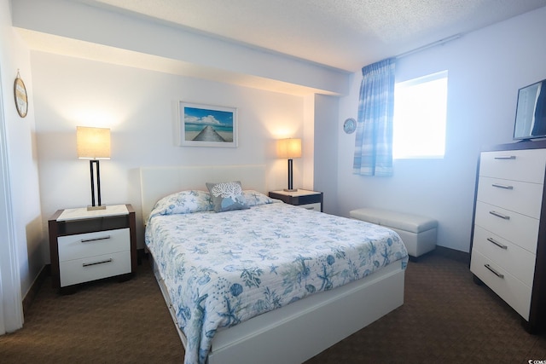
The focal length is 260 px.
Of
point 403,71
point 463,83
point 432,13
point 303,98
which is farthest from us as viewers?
point 303,98

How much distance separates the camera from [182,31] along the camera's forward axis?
8.81ft

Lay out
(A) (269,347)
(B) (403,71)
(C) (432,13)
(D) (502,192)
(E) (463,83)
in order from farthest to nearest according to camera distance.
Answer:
(B) (403,71) > (E) (463,83) > (C) (432,13) > (D) (502,192) > (A) (269,347)

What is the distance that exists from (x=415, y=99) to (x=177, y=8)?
3033 millimetres

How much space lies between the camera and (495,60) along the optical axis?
2.65 meters

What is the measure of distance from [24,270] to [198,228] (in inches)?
54.8

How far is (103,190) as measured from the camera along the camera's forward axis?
9.14 ft

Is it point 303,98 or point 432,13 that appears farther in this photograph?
point 303,98

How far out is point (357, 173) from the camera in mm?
3969

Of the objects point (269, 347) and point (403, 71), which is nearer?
point (269, 347)

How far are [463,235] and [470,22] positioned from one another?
2.27m

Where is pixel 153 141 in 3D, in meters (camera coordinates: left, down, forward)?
(1.42, -0.48, 3.03)

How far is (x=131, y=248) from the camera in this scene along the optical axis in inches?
96.5

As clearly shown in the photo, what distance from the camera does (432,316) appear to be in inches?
75.1

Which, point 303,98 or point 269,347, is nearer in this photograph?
point 269,347

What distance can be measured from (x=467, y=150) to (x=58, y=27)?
4182mm

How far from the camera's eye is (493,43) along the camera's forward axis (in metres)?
2.65

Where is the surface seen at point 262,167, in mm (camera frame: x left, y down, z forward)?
(158, -215, 3791)

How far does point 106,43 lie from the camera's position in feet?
7.66

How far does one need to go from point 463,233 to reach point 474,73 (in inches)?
70.2

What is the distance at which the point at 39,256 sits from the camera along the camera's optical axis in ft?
8.05

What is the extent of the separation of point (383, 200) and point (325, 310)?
2.64 metres

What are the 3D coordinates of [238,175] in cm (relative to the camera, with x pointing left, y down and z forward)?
(48, -10, 356)
